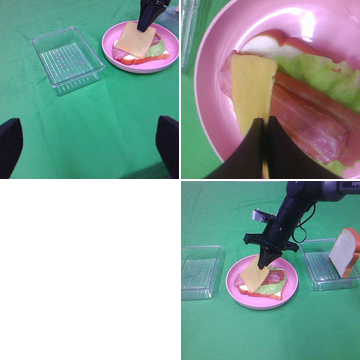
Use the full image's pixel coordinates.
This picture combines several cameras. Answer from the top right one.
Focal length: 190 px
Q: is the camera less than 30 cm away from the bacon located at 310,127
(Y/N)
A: Y
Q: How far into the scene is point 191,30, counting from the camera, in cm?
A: ~21.7 cm
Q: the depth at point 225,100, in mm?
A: ~215 mm
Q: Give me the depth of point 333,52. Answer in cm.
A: ~15.5 cm
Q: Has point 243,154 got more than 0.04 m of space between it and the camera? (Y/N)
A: Y
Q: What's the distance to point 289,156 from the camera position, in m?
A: ~0.076 m
